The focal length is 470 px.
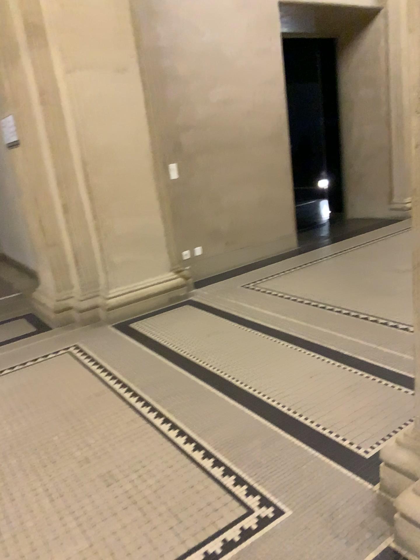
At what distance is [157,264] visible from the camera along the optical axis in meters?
4.32

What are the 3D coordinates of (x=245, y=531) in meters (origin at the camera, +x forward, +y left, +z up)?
(1.69, -0.13, -0.94)

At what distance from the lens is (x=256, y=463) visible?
2.03 meters

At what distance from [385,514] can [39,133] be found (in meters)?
3.57

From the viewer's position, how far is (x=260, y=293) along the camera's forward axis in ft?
13.9

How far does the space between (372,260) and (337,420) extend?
2784 mm

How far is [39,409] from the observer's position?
2.77 metres

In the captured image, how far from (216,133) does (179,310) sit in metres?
2.02

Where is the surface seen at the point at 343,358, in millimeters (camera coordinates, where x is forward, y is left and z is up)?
(2850, -823, -520)

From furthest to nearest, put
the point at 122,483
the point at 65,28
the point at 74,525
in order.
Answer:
1. the point at 65,28
2. the point at 122,483
3. the point at 74,525

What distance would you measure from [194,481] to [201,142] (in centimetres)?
362

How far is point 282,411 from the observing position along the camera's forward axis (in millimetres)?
2391

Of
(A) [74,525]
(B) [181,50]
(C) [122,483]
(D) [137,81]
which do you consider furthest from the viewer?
(B) [181,50]

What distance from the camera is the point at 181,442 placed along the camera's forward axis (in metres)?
2.26

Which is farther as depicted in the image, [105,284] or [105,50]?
[105,284]

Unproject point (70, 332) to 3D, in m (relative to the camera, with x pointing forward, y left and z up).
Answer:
(3.94, 1.18, -0.50)

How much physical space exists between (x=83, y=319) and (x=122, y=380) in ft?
4.41

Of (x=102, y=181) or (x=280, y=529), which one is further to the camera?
(x=102, y=181)

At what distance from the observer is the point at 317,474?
1.92 metres

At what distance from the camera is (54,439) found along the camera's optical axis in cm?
243

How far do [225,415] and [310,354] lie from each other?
0.82 meters

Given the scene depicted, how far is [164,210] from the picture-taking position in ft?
14.5

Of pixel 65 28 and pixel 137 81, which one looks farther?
pixel 137 81
